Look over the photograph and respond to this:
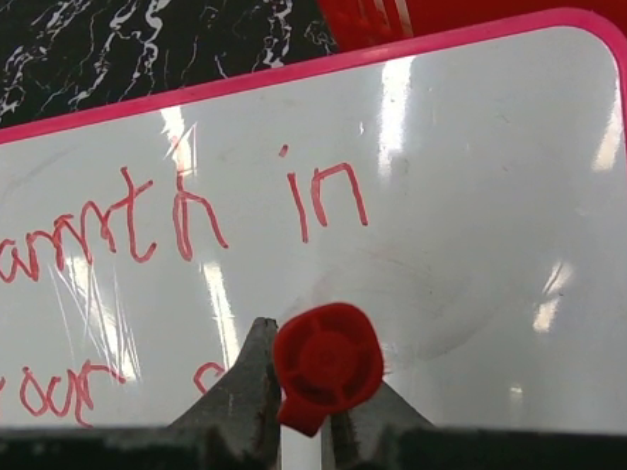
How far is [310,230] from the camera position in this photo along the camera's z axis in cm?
21.5

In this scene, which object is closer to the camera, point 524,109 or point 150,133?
point 524,109

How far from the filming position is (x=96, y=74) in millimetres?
544

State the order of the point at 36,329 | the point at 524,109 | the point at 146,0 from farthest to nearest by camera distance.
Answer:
1. the point at 146,0
2. the point at 36,329
3. the point at 524,109

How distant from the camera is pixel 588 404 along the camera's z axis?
19.8cm

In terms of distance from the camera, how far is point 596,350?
0.196 metres

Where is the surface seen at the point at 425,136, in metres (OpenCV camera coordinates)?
(0.040, -0.035, 0.202)

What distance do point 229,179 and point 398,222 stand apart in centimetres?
6.8

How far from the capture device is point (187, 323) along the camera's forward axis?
0.229 meters

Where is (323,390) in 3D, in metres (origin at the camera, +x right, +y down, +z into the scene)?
(0.001, 0.022, 0.079)

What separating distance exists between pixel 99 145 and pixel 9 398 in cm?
12.7

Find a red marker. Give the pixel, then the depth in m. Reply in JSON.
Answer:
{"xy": [327, 363], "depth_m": 0.079}

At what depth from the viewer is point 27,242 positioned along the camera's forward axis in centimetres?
24.1

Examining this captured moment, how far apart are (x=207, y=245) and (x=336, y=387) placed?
0.153 m

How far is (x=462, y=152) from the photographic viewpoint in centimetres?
20.0

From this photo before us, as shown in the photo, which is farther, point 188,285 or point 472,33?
point 188,285

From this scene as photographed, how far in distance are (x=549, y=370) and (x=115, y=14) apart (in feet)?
1.834

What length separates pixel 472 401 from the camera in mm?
207
